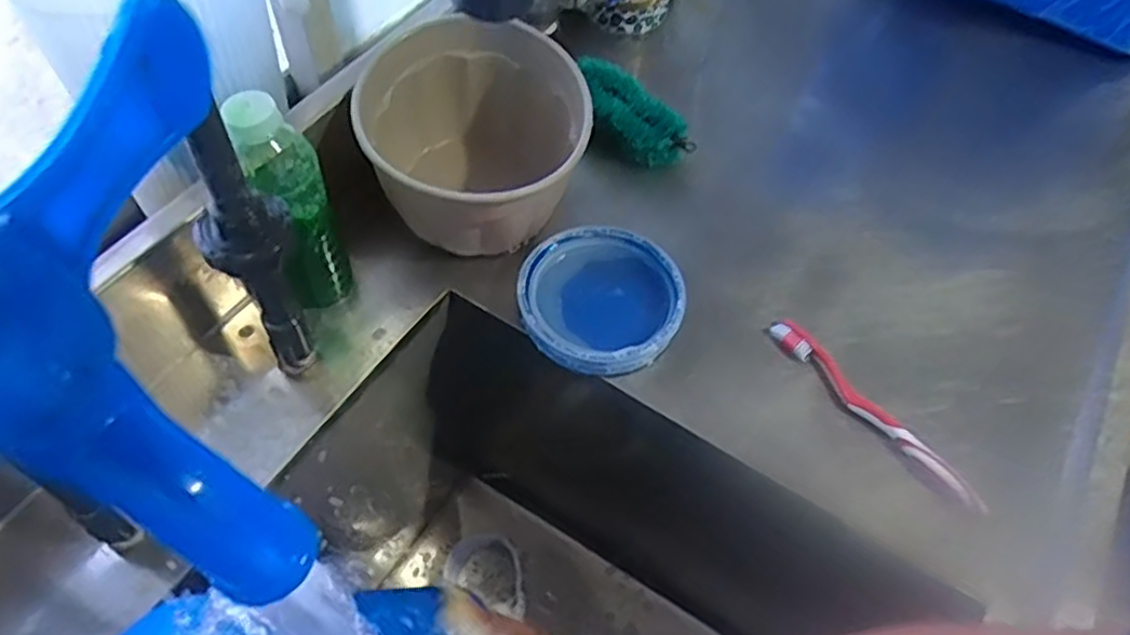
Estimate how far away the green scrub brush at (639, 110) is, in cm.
65.3
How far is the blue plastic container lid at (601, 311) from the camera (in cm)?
56.1
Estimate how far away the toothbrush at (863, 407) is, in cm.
53.1
